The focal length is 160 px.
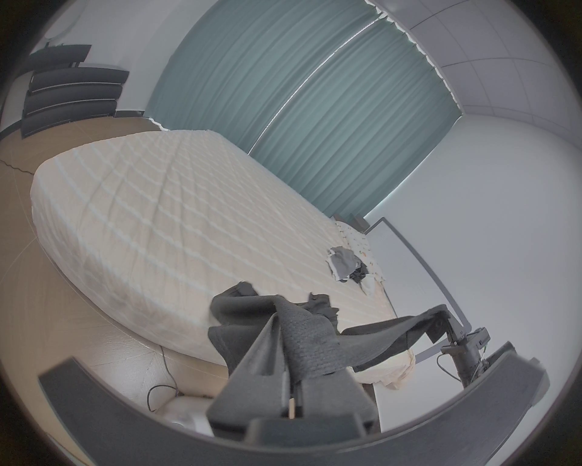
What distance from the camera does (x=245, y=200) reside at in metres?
0.752

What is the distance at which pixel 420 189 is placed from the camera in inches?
57.34

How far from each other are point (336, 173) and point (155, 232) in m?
1.874

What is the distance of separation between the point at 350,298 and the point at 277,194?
0.838 meters

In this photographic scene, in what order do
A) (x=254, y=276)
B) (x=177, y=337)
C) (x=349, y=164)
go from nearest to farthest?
1. (x=177, y=337)
2. (x=254, y=276)
3. (x=349, y=164)

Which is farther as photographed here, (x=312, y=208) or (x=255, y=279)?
(x=312, y=208)

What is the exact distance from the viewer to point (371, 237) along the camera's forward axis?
5.664 feet

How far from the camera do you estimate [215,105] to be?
137.4 cm

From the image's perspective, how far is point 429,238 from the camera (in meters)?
1.121

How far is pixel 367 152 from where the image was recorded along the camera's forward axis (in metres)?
1.635

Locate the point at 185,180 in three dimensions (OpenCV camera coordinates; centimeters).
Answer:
(-41.5, -20.9, 53.3)

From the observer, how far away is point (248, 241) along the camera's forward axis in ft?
1.831

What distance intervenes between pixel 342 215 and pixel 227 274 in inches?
77.41

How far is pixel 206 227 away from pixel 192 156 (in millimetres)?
496

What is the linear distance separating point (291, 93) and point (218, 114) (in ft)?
2.793

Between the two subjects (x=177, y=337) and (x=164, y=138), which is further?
(x=164, y=138)

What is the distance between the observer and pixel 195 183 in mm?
561

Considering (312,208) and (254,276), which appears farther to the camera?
(312,208)

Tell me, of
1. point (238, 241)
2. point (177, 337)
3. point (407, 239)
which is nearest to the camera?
point (177, 337)

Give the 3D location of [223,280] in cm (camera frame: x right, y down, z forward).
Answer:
(-17.6, 12.5, 38.2)

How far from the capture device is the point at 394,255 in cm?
133.8

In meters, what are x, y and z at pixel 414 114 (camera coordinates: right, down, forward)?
(1.517, -1.450, 1.312)

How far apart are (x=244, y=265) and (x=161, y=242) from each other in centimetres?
24.3
